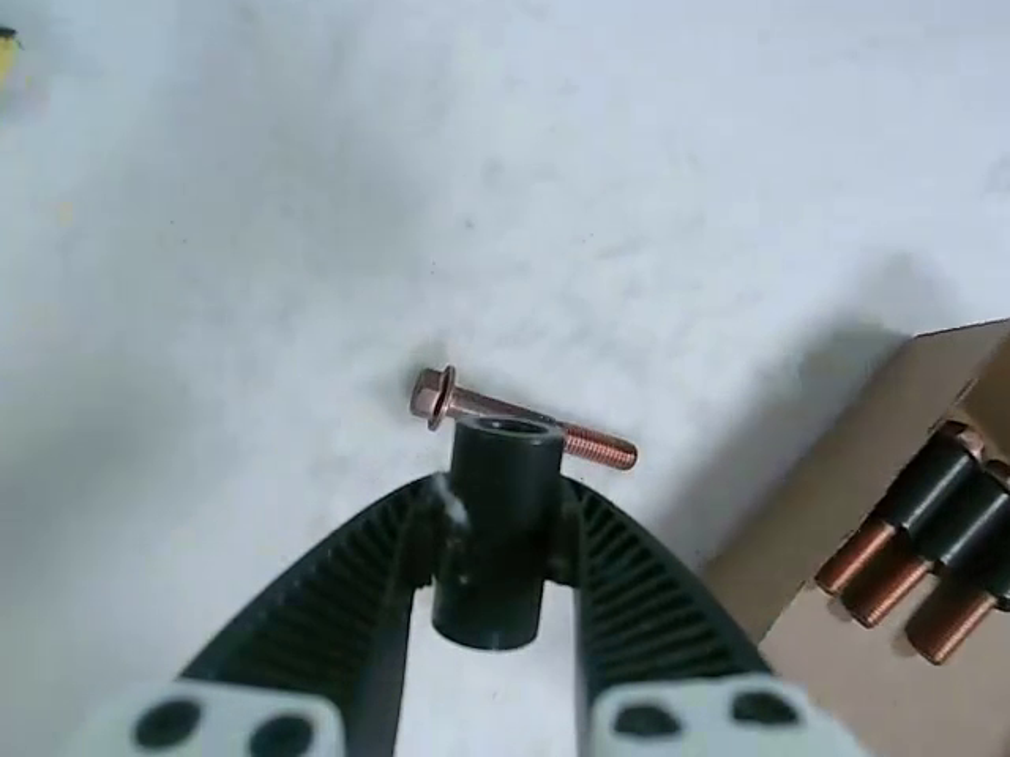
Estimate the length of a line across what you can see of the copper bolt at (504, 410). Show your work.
True size ≈ 6.1 cm
Edges: (412, 392), (597, 430)
Apparent size = √((597 - 412)² + (430 - 392)²) = 189 px
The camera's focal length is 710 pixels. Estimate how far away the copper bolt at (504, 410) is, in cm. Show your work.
Distance = focal length × true size / apparent size = 710 × 6.1 / 189 = 22.9 cm
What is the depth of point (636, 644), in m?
0.089
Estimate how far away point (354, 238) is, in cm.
22.6
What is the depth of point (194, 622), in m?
0.209
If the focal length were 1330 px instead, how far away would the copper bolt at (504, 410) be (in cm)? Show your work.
Distance = focal length × true size / apparent size = 1330 × 6.1 / 189 = 42.9 cm
